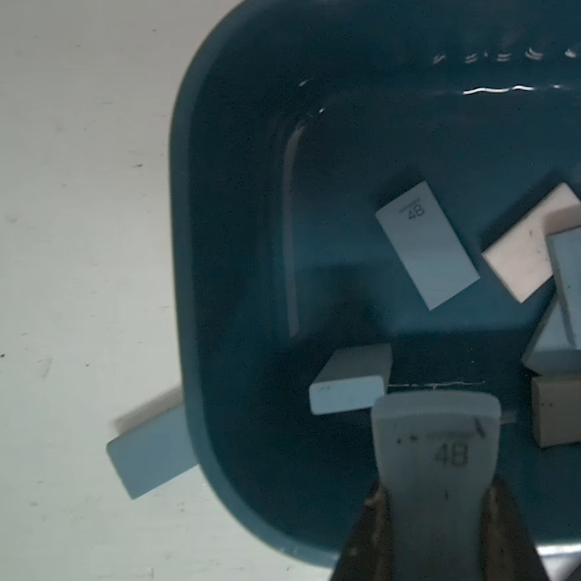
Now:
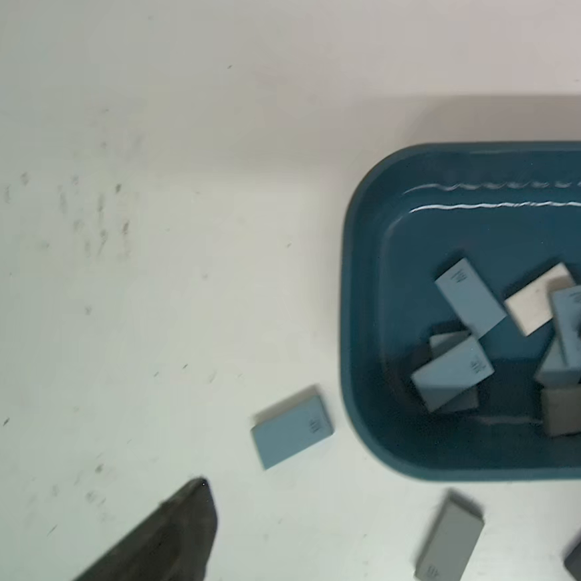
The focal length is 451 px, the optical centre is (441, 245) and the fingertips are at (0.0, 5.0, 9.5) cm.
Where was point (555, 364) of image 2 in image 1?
[555, 340]
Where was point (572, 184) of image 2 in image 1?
out of view
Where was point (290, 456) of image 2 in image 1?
[165, 480]
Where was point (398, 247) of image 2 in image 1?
[311, 162]
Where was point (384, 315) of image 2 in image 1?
[294, 272]
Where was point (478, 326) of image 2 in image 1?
[438, 291]
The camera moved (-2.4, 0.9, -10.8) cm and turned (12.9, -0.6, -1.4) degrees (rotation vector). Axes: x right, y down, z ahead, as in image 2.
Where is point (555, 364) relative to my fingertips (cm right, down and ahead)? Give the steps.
In image 1: (555, 340)
Lens distortion: small
Corrected for the turn = (555, 340) rotated by (-12.9, 0.6, 1.4) degrees = (565, 457)
Shift in y = 457 − 364 = 93 px
Pixels from centre = 457 − 245 = 212 px
Depth = (focal length × move down − pixels from centre × move ahead) / shift = (451 × 0.9 − 212 × (-10.8)) / 93 = (405.9 − (-2289.6)) / 93 = 2695.5 / 93 = 29.0 cm
Right of the camera ≈ 7.3 cm
Down from the camera ≈ 7.2 cm
Offset = (right, down, depth) − fingertips = (7.3, 7.2, 29.0) − (0.0, 5.0, 9.5) = (7.3, 2.2, 19.5) cm
If I closed now, would that point be between the fingertips? no
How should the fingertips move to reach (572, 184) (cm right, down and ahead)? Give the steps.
In image 1: out of view, so can't triangulate
Depth by eye ≈ 29.8 cm
Right of the camera ≈ 8.7 cm
Down from the camera ≈ -3.8 cm
Offset = (right, down, depth) − fingertips = (8.7, -3.8, 29.8) − (0.0, 5.0, 9.5) = (8.7, -8.8, 20.3) cm
If I closed now, would that point be between the fingertips? no
